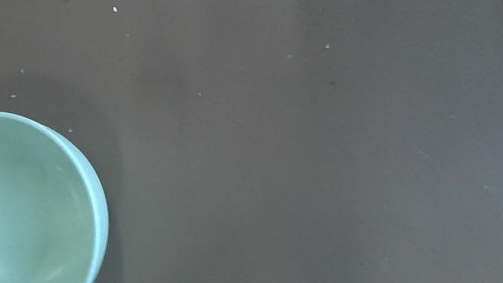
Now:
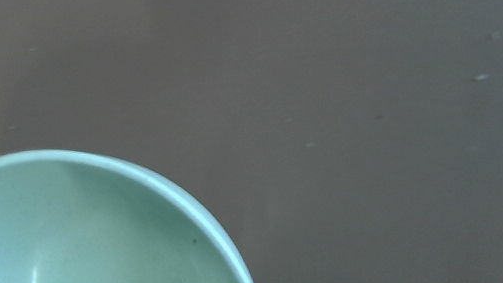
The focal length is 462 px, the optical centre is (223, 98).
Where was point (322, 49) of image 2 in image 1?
out of view
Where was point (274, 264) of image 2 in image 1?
out of view
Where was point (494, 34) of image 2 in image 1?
[21, 67]
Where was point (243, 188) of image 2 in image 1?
out of view
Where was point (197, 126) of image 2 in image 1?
out of view
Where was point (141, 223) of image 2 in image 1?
out of view
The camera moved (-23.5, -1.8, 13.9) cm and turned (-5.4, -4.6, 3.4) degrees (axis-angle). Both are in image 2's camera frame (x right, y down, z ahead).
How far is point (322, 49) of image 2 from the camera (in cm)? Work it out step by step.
In image 1: out of view, so can't triangulate
Estimated depth ~ 21.6 cm
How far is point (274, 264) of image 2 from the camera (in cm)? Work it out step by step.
In image 1: out of view, so can't triangulate
Estimated depth ~ 22.5 cm
